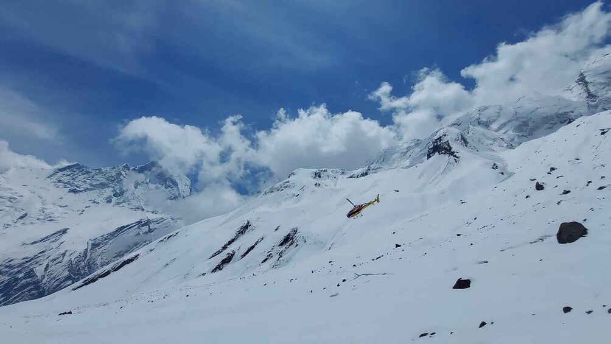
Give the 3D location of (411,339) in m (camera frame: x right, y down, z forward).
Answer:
(3.18, 5.02, 9.96)

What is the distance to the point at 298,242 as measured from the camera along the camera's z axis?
74250 millimetres

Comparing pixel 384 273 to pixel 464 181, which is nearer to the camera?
pixel 384 273

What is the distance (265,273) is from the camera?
130 ft

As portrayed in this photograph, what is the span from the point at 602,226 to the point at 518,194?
19.4 meters

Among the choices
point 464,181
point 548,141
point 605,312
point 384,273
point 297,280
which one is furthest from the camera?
point 464,181

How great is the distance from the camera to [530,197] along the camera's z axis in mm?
27766

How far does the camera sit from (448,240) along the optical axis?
24.3 metres

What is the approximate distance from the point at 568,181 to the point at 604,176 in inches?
150

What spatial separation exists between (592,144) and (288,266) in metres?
35.1

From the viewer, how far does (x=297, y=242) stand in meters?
74.4

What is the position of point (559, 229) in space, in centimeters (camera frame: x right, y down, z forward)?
(1138, 259, 1488)

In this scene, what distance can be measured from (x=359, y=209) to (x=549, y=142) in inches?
1263

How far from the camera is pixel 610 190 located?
1866cm

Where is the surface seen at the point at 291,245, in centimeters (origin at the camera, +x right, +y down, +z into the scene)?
(-315, 1681, 7644)

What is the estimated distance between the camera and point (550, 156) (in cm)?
4122

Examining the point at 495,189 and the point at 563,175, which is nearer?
the point at 563,175

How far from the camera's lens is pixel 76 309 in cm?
4050

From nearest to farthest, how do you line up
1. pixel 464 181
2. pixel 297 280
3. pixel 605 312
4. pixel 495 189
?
pixel 605 312 → pixel 297 280 → pixel 495 189 → pixel 464 181

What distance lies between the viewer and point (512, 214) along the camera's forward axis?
82.0ft

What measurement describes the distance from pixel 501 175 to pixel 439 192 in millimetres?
12028

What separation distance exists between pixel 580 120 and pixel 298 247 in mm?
53118
